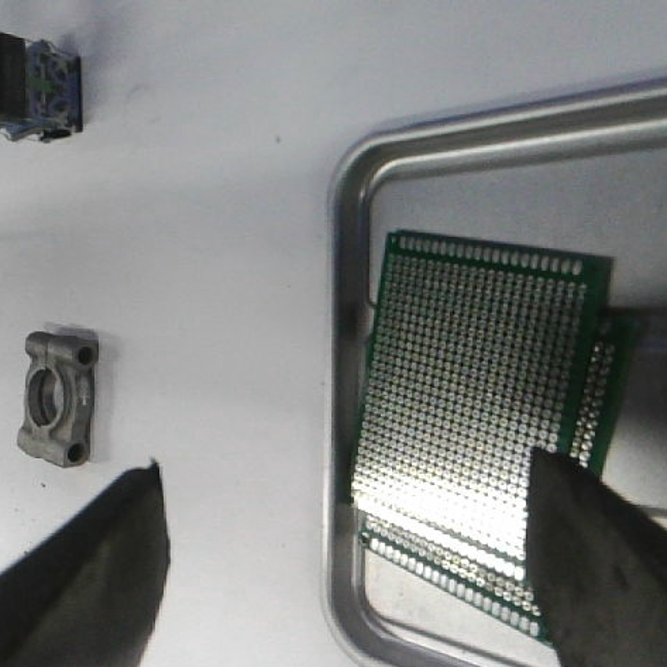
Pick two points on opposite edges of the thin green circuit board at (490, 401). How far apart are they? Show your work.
True size ≈ 9.3 cm
Opposite edges: (459, 597), (516, 246)
Size in the image = √((516 - 459)² + (597 - 246)²) = 356 px
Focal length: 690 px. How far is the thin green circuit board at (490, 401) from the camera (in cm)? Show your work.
Depth = focal length × true size / size in the image = 690 × 9.3 / 356 = 18.0 cm
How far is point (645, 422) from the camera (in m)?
0.16
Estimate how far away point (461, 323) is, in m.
0.18
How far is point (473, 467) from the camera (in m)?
0.18
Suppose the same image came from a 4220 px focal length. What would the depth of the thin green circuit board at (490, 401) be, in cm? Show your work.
Depth = focal length × true size / size in the image = 4220 × 9.3 / 356 = 110.2 cm
